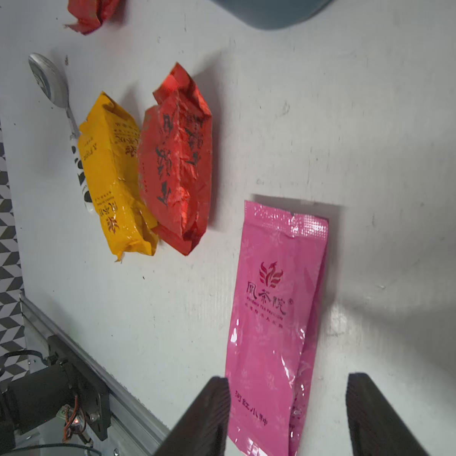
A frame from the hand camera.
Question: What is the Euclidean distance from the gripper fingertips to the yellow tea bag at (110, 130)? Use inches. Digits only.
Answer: 7

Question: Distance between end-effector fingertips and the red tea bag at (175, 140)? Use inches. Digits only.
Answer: 5

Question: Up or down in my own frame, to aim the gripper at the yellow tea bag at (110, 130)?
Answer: up

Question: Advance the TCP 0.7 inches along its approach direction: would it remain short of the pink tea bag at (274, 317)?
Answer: Yes

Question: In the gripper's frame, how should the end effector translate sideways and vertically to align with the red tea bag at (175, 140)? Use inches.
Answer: 2 to the left; 3 up

